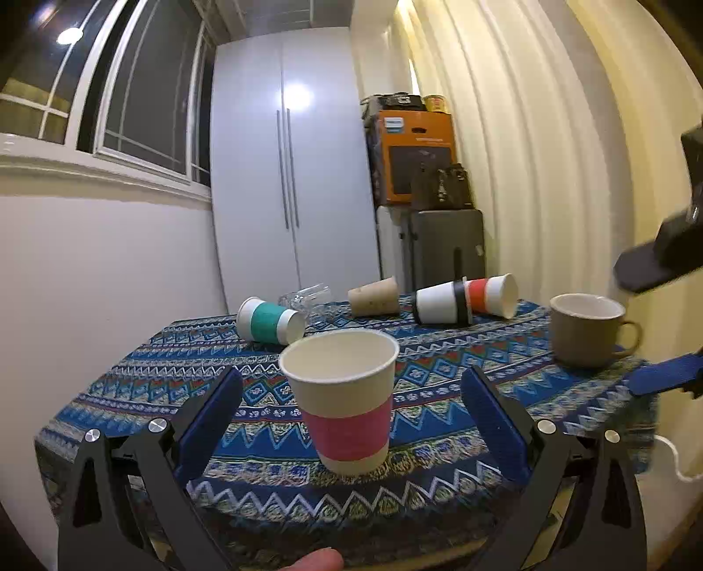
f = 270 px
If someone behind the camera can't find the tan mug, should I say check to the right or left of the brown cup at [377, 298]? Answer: right
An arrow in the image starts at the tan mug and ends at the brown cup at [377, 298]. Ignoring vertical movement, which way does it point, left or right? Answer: left
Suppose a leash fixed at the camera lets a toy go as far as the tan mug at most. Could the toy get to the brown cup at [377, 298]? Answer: no
